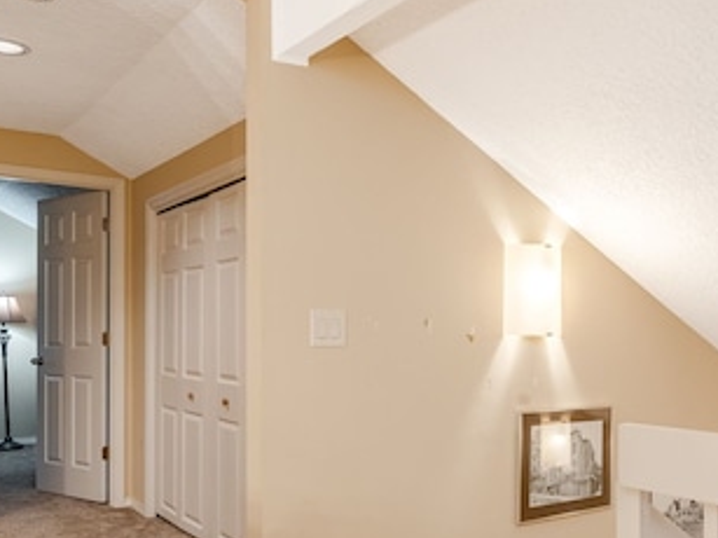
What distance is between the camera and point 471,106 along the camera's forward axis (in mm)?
2804

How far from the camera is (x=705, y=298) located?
309 cm

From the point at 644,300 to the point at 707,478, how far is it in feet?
7.68

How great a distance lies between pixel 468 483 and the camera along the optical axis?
9.61ft

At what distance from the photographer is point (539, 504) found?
312cm

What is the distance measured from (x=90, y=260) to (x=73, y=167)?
21.9 inches

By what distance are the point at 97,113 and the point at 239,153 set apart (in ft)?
3.09

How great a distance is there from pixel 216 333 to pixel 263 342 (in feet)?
5.05

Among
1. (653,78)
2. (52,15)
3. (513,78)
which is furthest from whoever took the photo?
(52,15)

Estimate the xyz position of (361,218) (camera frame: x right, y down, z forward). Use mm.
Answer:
(19, -159, 2725)

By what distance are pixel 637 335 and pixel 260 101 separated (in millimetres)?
1932

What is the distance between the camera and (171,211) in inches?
181

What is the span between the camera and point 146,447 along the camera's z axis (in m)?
4.69

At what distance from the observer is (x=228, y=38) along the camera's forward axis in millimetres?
3190

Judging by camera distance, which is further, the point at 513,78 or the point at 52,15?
the point at 52,15

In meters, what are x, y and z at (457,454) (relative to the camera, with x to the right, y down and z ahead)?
(0.36, 0.69, 2.89)

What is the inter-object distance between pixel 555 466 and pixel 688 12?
75.7 inches

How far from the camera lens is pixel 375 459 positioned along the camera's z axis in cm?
268

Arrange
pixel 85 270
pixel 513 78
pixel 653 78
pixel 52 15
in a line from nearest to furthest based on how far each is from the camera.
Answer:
pixel 653 78, pixel 513 78, pixel 52 15, pixel 85 270

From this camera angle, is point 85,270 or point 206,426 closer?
point 206,426

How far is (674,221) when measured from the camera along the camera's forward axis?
8.84 ft

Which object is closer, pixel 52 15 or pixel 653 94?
pixel 653 94

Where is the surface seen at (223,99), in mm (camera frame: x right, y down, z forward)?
(-558, -713, 3716)
